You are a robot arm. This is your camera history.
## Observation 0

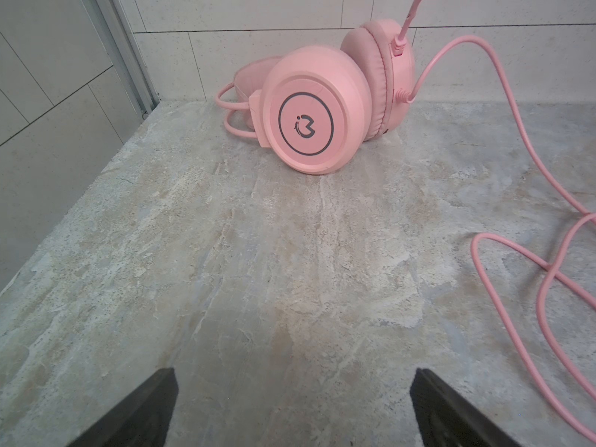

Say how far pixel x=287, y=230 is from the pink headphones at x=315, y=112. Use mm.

96 mm

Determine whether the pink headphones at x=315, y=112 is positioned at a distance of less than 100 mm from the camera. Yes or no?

no

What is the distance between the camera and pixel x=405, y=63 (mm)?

235 mm

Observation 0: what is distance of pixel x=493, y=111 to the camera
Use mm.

338 mm

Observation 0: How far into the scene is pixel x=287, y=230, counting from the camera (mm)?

220 mm

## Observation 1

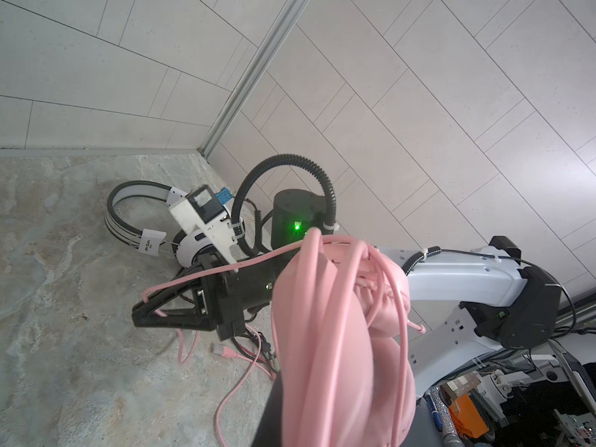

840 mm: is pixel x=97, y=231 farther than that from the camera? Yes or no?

no

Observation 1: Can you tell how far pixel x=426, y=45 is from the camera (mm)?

632 mm

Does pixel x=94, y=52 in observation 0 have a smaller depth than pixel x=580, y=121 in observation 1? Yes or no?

yes

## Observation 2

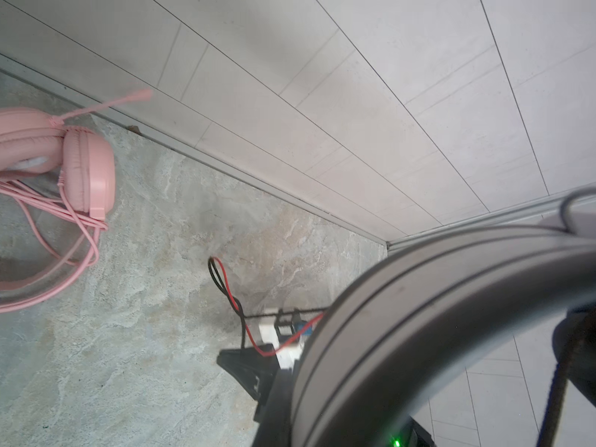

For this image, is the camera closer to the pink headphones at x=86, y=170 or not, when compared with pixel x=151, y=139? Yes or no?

yes

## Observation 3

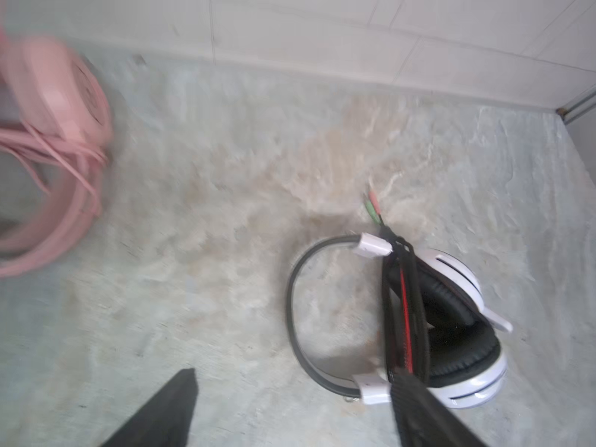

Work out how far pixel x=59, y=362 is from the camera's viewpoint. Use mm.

225 mm

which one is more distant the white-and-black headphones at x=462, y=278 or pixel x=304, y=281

pixel x=304, y=281

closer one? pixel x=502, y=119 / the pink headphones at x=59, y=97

the pink headphones at x=59, y=97

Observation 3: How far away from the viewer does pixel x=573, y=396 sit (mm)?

347 mm

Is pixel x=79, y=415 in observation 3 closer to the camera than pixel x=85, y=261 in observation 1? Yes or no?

yes

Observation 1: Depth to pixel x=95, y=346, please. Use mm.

309 mm

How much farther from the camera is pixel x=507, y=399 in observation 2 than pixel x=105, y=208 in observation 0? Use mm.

417 mm

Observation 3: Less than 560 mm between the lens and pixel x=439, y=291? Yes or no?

yes

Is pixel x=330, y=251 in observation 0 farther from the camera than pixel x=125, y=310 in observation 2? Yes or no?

no

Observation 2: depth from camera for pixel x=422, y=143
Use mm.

535 mm

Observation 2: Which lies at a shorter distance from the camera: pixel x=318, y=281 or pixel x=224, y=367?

pixel x=224, y=367

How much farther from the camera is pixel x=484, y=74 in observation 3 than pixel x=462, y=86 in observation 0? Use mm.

132 mm

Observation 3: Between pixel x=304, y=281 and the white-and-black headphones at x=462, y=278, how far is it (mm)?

171 mm

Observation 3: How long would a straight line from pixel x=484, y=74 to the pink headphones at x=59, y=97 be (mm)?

668 mm

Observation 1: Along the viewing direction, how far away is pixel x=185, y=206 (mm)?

247 mm

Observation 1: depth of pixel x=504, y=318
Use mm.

318 mm

